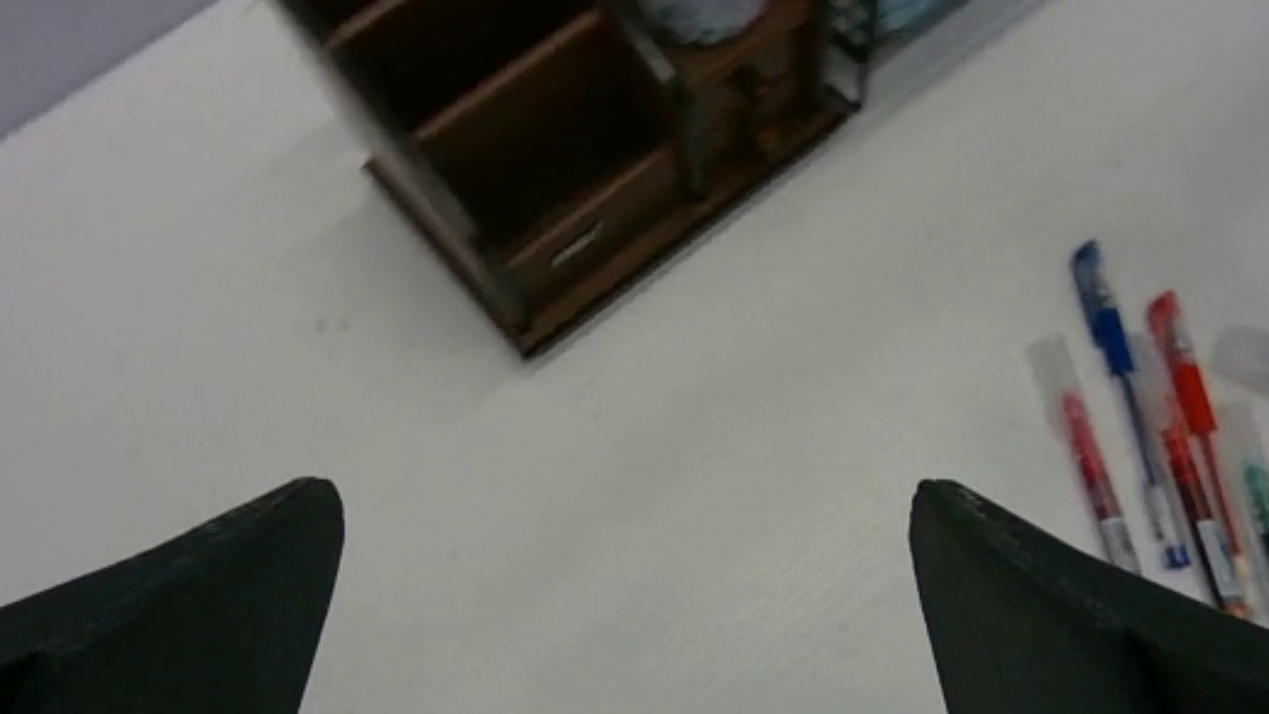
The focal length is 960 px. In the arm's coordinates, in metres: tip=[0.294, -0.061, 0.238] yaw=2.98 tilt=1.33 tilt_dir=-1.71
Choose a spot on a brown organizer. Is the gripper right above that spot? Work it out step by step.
Brown organizer: pixel (558, 143)
Going straight down, the gripper lands at: (695, 712)
Gap right in the picture ~ -0.053 m
Gap up in the picture ~ 0.231 m
Picture right, in the arm's axes = (cos(yaw), sin(yaw)) = (cos(2.98), sin(2.98)) = (-0.987, 0.161)
Picture up, in the arm's axes = (-sin(yaw), cos(yaw)) = (-0.161, -0.987)
Move = gap right * picture right + gap up * picture up = -0.053 * (-0.987, 0.161) + 0.231 * (-0.161, -0.987) = (0.015, -0.237) m
Target = tip + move = (0.294, -0.061) + (0.015, -0.237) = (0.309, -0.298) m
Distance to move = sqrt(0.015**2 + (-0.237)**2) = 0.237 m
Lined up (within 0.02 m)? 0.237 >= 0.02, so no
